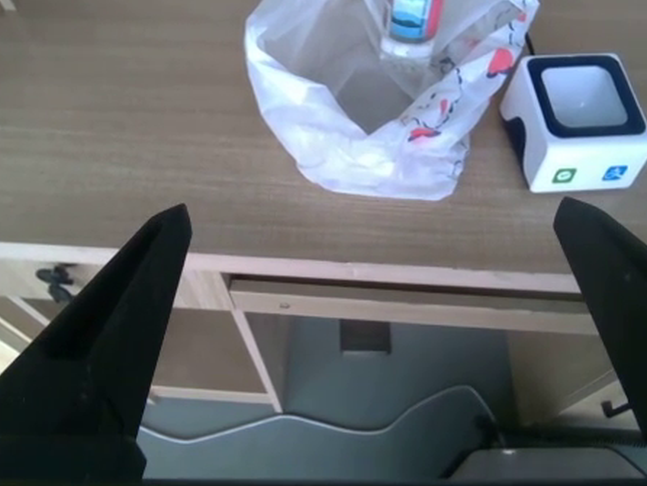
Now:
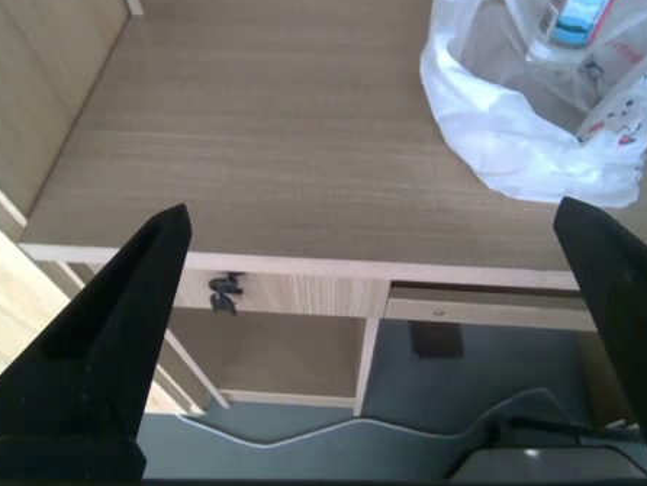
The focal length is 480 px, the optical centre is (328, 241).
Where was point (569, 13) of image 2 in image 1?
[398, 8]
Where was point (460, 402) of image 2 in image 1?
[383, 399]
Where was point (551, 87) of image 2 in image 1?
[400, 83]
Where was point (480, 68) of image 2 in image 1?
[328, 64]
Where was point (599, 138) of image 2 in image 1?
[387, 130]
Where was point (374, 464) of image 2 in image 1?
[293, 460]
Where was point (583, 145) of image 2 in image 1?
[367, 137]
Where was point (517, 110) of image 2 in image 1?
[318, 103]
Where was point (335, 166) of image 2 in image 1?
[165, 159]
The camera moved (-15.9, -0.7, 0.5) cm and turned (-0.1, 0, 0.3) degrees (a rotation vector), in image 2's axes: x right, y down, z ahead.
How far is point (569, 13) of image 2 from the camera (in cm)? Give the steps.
In image 1: (398, 8)
Lens distortion: small
Corrected for the turn = (398, 8) rotated by (0.1, 0, -0.3) degrees = (397, 7)
Shift in x = 397 − 569 = -172 px
Pixels from centre = 397 − 328 = 69 px
Depth = (focal length × move right − pixels from centre × move ahead) ÷ shift = (480 × (-15.9) − 69 × 0.5) ÷ (-172) = (-7632 − 34.5) ÷ (-172) = -7666.5 ÷ (-172) = 44.6 cm
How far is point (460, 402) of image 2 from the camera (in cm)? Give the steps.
In image 1: (383, 399)
Lens distortion: small
Corrected for the turn = (383, 399) rotated by (0.1, 0, -0.3) degrees = (384, 398)
Shift in x = 384 − 460 = -76 px
Pixels from centre = 384 − 328 = 56 px
Depth = (focal length × move right − pixels from centre × move ahead) ÷ shift = (480 × (-15.9) − 56 × 0.5) ÷ (-76) = (-7632 − 28) ÷ (-76) = -7660 ÷ (-76) = 100.8 cm
